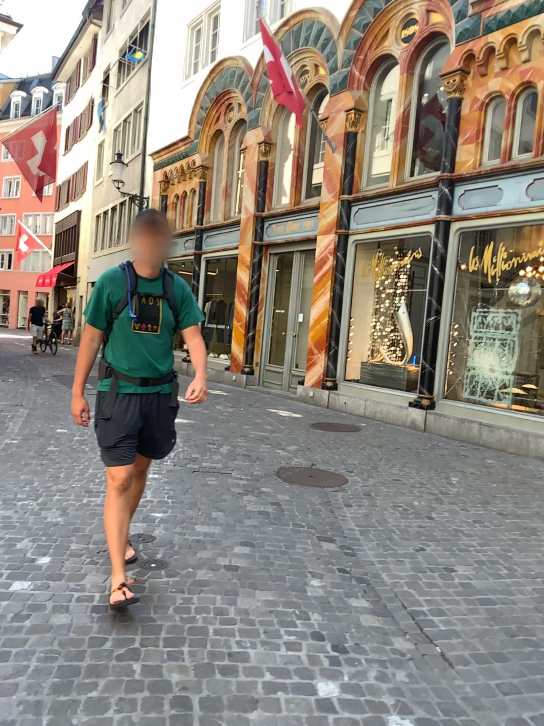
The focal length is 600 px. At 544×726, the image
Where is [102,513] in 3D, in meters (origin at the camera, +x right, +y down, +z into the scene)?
(-1.05, 0.93, 3.69)

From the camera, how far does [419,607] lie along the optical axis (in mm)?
3143

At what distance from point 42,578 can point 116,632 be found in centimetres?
69

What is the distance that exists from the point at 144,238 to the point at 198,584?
1766mm

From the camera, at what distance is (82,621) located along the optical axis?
265cm

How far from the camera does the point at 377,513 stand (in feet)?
15.4

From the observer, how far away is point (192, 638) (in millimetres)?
2580

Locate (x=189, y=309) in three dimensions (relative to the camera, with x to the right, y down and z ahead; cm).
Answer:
(-44, -27, 318)

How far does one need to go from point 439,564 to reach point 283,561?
0.99 m

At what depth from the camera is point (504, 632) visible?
2.94 meters

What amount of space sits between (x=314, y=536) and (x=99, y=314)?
210 cm

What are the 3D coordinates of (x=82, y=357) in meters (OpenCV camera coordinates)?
(-0.98, -0.02, 3.11)

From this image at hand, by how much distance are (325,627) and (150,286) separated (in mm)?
1855

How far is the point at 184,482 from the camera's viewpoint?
4.98 metres

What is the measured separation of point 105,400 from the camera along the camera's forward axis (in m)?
3.02

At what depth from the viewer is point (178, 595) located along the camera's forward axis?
295cm

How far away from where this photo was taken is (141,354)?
3.06m
